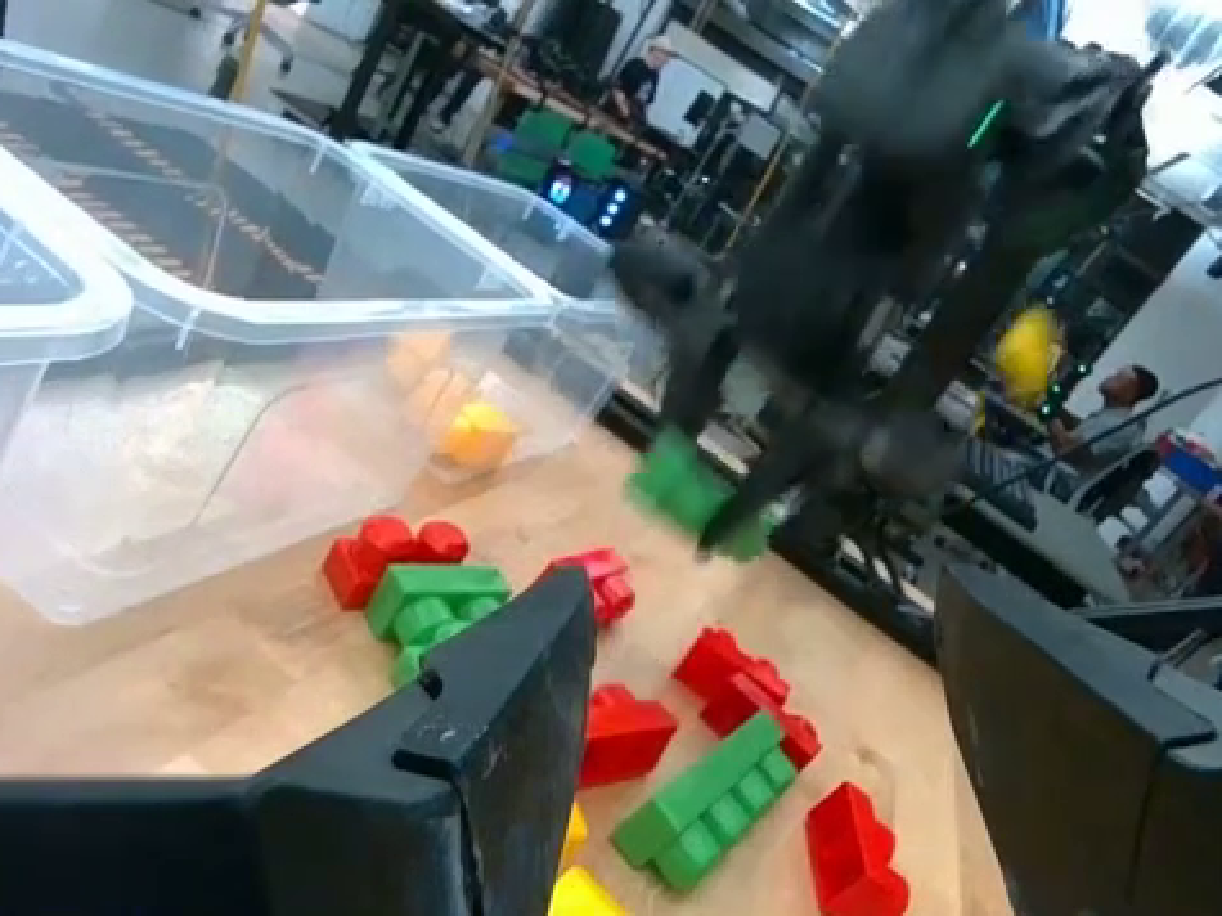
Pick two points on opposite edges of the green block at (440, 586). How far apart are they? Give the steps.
True size ~ 6.6 cm
Endpoints: (367, 610), (494, 569)
Size in pixels = sqrt((494 - 367)**2 + (610 - 569)**2) = 133 px
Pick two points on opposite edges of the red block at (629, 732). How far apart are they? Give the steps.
True size ~ 4.0 cm
Endpoints: (624, 781), (634, 699)
Size in pixels = sqrt((634 - 624)**2 + (781 - 699)**2) = 83 px
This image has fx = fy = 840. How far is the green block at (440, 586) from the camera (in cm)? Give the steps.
Distance from the camera = focal length * true size / size in pixels = 840 * 6.6 / 133 = 41.7 cm
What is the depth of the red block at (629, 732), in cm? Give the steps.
Distance from the camera = focal length * true size / size in pixels = 840 * 4.0 / 83 = 40.5 cm
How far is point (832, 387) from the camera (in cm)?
33.3
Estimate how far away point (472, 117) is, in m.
3.875
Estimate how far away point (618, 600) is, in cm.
50.4
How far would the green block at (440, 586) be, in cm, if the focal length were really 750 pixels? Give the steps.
Distance from the camera = focal length * true size / size in pixels = 750 * 6.6 / 133 = 37.2 cm
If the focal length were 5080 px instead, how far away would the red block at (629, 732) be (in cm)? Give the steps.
Distance from the camera = focal length * true size / size in pixels = 5080 * 4.0 / 83 = 244.8 cm
